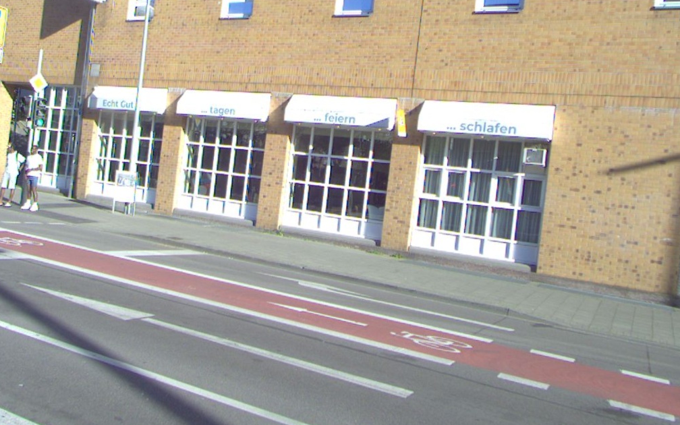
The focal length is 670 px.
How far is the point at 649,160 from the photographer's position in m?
15.5

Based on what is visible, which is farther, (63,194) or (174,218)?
(63,194)

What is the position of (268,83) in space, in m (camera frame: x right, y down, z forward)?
(-2.13, -3.65, 19.37)

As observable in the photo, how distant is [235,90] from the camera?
65.0 ft

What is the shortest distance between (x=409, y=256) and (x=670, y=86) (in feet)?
22.5

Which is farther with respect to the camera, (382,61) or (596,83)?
(382,61)

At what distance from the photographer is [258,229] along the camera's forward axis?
1940 cm

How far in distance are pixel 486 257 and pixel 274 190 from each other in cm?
608

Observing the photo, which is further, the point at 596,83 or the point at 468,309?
the point at 596,83

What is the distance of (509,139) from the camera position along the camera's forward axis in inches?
661

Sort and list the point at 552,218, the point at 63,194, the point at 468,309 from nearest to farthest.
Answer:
the point at 468,309
the point at 552,218
the point at 63,194

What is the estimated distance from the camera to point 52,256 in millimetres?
10341

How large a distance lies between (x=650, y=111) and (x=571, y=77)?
179cm

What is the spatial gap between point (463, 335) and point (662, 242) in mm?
8188

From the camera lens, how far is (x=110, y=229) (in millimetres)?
16148

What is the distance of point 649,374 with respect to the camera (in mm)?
8626

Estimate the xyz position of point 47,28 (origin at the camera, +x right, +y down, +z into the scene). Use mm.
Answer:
(-10848, -6582, 23383)

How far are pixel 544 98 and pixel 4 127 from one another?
19785 mm

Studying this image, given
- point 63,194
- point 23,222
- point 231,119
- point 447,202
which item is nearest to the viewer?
point 23,222

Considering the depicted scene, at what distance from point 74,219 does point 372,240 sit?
26.3 feet

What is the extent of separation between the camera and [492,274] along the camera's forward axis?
1678 centimetres

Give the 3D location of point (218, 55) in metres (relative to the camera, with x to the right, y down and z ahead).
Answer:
(-3.77, -4.66, 20.09)

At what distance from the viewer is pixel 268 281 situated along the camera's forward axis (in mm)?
11458
